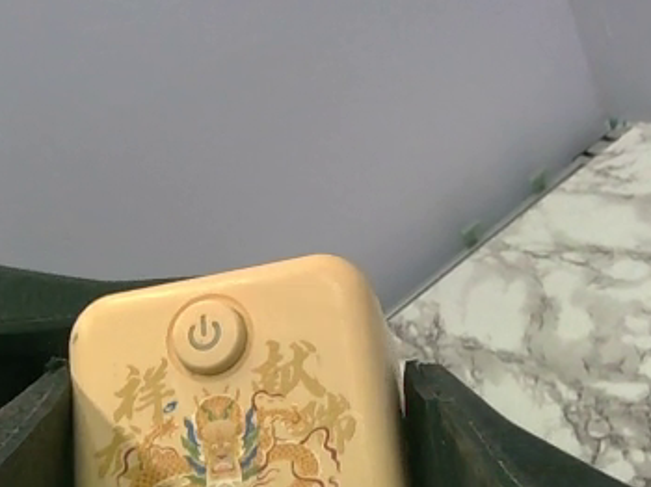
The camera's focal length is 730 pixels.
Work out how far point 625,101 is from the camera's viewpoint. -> 83.6 cm.
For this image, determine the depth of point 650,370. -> 55.1 cm.
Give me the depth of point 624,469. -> 49.6 cm.
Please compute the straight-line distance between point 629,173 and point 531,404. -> 29.9 cm.
